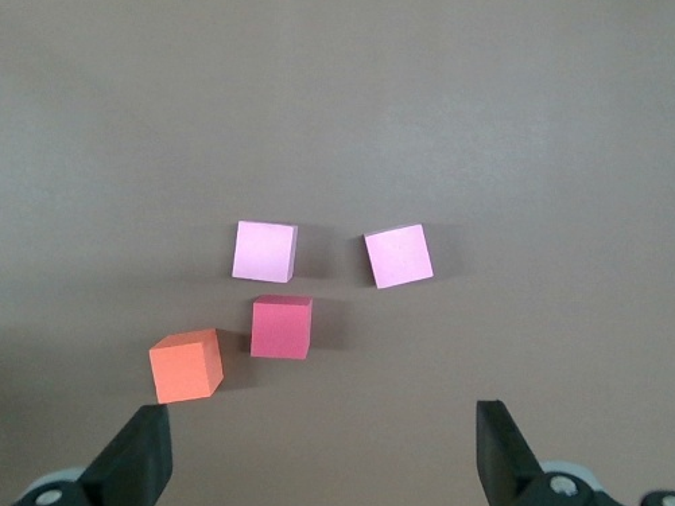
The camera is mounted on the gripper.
From the camera's point of view, which way should the gripper move to reach the small matte light pink cube at 399,255, left or right? Answer: Right
Say someone nudges the orange block at 186,358 straight toward the middle of the picture. Would it slide right or left? Answer: Right
Were the wrist camera rolled upside down about its lens axis, would the small matte light pink cube at 399,255 show up to the right or left of the light pink block at 264,257? Answer: Left
To back off from the orange block at 186,358, should the gripper head left or right in the camera's view? Answer: Right
Treated as a south-up map, would the orange block at 186,358 lie to the north of the light pink block at 264,257? Answer: Yes
